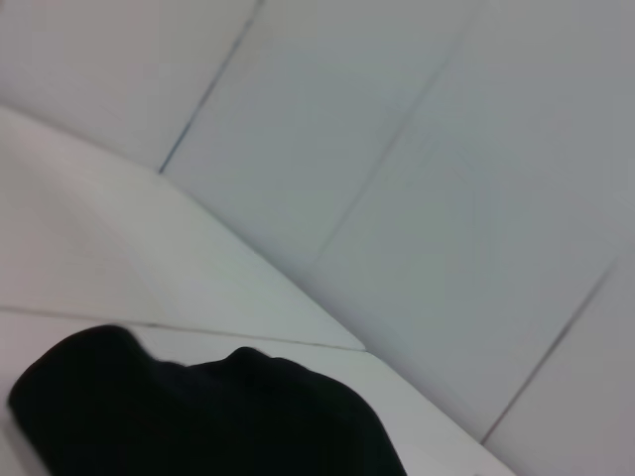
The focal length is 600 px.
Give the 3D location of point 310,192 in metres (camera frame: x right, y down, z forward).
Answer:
(-0.001, -0.084, 1.037)

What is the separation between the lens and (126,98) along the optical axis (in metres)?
1.063

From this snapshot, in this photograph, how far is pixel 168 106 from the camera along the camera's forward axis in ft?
3.700

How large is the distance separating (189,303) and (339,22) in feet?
2.101

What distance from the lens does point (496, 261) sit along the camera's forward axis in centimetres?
87.6

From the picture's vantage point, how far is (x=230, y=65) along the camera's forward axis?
3.750 feet

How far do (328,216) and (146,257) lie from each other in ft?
1.328

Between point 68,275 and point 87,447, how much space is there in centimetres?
22.5

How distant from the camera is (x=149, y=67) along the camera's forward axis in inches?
41.74

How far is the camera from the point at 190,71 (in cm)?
112.0

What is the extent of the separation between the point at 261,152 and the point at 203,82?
18.8 centimetres

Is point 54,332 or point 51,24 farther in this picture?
point 51,24

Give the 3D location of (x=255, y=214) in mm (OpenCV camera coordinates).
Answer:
(-99, -49, 1082)

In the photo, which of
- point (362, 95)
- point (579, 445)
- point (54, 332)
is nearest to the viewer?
point (54, 332)

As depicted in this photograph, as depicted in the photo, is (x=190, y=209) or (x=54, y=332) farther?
(x=190, y=209)

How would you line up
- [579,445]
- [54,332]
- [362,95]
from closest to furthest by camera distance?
[54,332], [579,445], [362,95]

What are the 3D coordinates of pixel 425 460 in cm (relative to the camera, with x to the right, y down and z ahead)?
(11.9, 22.9, 63.5)

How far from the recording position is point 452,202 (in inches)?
36.13

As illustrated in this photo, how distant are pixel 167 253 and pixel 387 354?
15.14 inches

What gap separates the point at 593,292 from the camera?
0.812 m

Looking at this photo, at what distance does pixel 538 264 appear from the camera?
0.849 m

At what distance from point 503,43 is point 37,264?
2.403ft

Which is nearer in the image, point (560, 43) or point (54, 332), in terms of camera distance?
point (54, 332)
